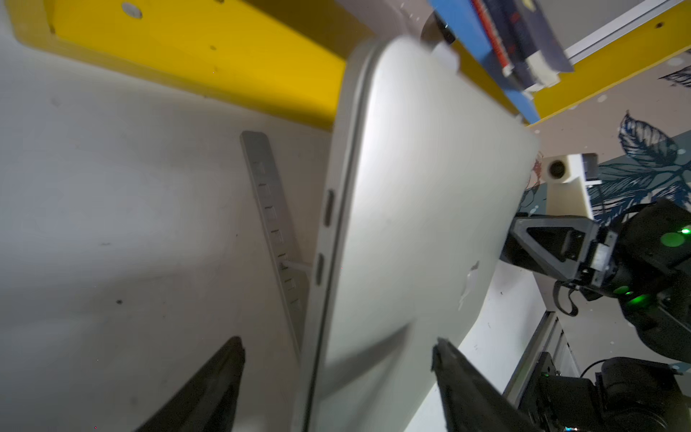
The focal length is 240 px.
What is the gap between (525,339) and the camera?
1.454 feet

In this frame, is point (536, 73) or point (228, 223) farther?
point (536, 73)

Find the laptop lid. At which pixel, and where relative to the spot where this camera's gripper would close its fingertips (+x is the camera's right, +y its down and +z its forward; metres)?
(411, 187), offset (0.019, -0.057, -0.027)

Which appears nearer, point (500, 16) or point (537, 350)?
point (500, 16)

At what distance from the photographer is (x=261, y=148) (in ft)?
0.64

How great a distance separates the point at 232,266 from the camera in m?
0.15

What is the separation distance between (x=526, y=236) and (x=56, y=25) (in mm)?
391

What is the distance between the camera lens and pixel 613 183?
560 mm

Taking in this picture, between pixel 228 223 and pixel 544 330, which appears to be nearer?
pixel 228 223

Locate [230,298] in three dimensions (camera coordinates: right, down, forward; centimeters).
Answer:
(-6.7, 5.0, 14.7)

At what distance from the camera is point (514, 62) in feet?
0.68

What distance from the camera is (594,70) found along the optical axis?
322 mm

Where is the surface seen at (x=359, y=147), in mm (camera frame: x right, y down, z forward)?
(4, -12, 49)

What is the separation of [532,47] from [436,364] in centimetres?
23.7

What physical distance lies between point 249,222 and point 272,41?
0.17 meters

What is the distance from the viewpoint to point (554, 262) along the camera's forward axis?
0.859ft

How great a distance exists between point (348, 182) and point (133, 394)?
14.0cm

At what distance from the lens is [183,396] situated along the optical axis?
2.59 inches
